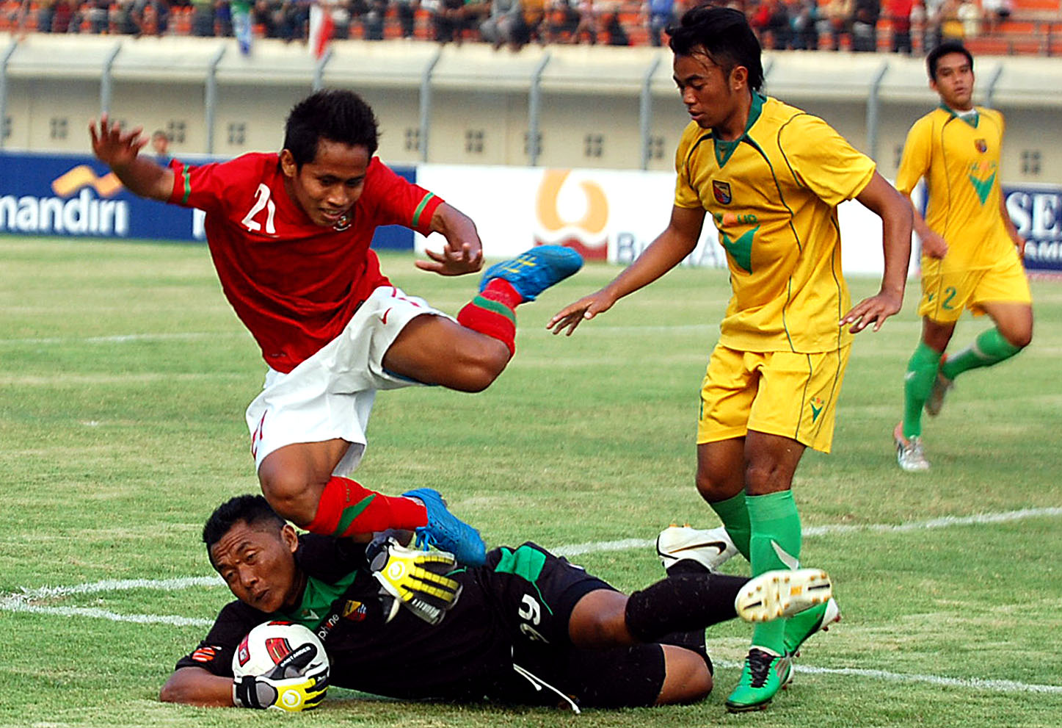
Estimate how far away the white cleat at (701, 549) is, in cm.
1182.8
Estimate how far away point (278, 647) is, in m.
10.19
